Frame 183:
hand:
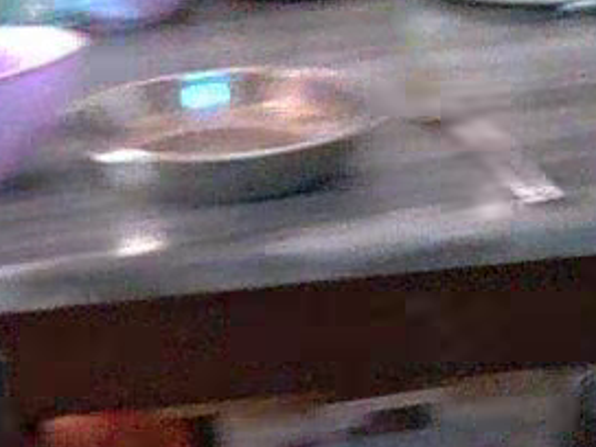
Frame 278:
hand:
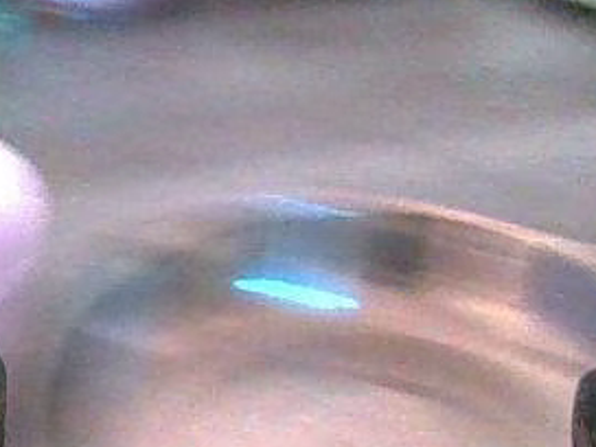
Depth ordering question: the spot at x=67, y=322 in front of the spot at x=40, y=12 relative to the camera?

yes

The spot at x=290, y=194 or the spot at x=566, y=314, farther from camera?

spot at x=290, y=194

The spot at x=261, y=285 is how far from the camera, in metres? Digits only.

0.225

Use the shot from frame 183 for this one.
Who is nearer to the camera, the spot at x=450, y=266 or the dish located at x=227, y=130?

spot at x=450, y=266

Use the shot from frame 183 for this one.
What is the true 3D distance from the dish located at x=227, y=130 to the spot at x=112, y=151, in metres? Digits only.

0.074

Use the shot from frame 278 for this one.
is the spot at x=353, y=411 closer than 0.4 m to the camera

yes

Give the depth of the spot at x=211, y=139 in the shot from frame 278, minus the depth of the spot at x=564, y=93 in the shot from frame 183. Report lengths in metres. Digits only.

-0.186

